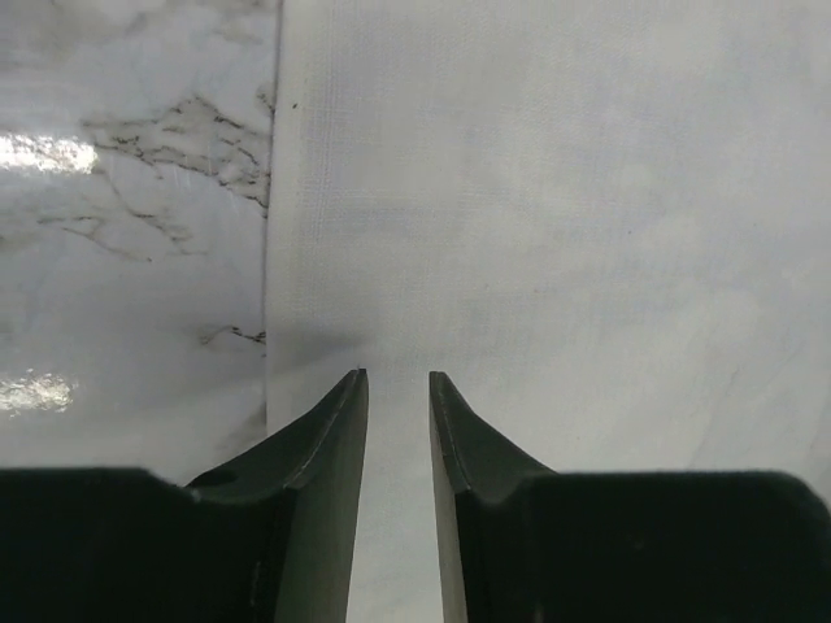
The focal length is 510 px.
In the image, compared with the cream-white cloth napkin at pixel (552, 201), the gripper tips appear lower.
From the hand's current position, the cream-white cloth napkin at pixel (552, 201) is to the right.
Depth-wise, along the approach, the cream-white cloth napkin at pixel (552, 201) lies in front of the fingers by 0.067 meters.
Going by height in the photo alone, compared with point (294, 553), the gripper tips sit higher.
